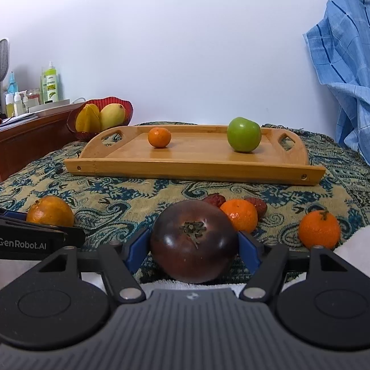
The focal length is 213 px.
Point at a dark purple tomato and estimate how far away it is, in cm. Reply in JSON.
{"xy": [194, 245], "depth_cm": 11.2}
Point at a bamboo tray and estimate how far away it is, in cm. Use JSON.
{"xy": [196, 168], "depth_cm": 26.3}
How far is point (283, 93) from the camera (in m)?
0.687
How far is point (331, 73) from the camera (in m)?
0.553
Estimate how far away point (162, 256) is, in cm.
11.6
